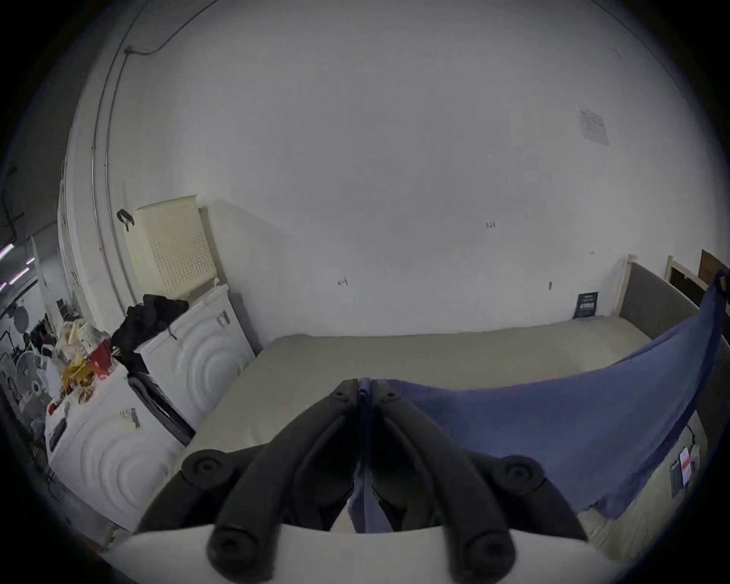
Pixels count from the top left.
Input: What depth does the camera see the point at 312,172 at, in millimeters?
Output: 770 mm
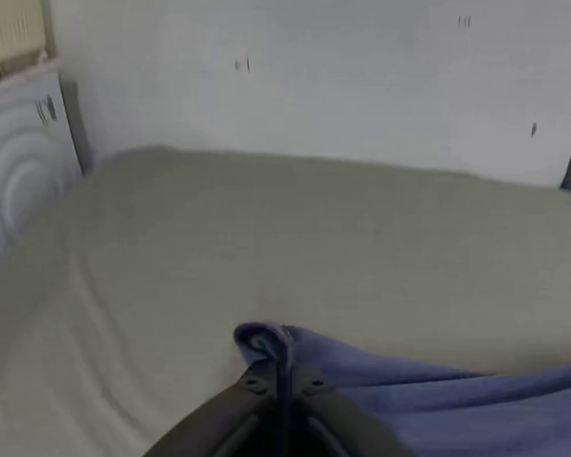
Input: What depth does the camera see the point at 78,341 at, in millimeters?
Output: 416 mm
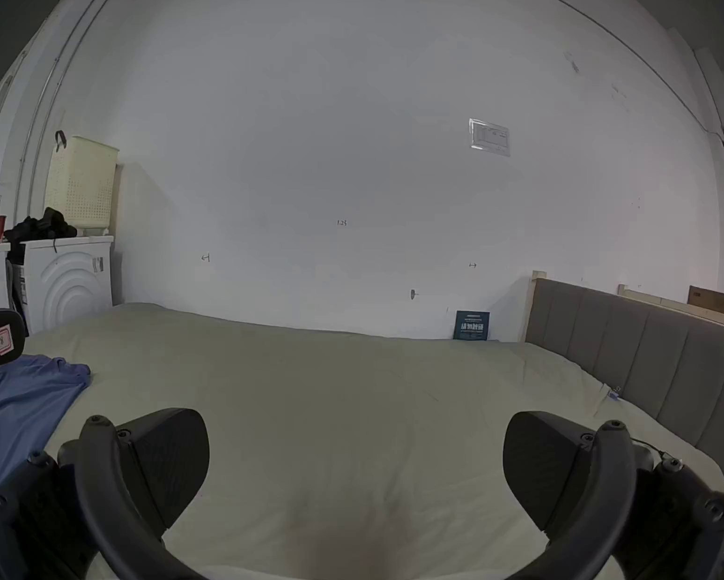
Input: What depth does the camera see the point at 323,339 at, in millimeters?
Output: 989 mm
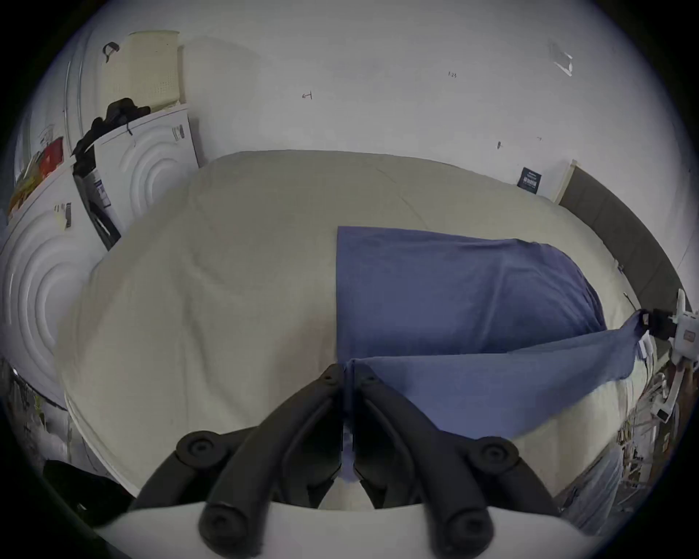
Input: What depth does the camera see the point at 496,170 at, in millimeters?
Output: 836 mm
